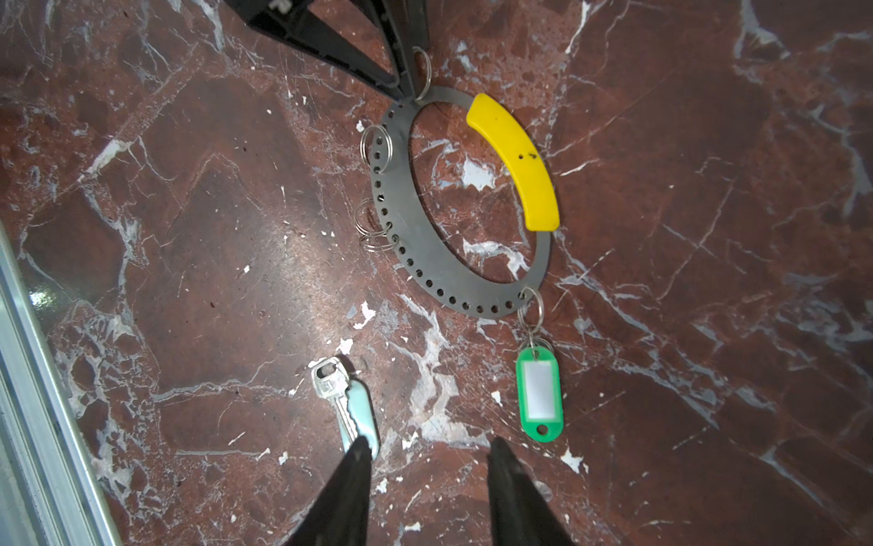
> Describe the yellow segment's position with the gripper's fingertips as the reference point: three values x, y, z in centimetres, camera axes x right, y up, z forward.
(3.7, 13.2, 7.7)
> Please provide the x, y, z coordinates, in centimetres, of the green tag in a frame centered at the closed fingertips of the gripper and aligned with the camera (x right, y up, z forward).
(6.4, -1.7, 7.1)
> What move, in centimetres along the camera axes (x right, y up, z forward), would bring the gripper's fingertips exactly to the silver key?
(-5.9, -0.7, 9.8)
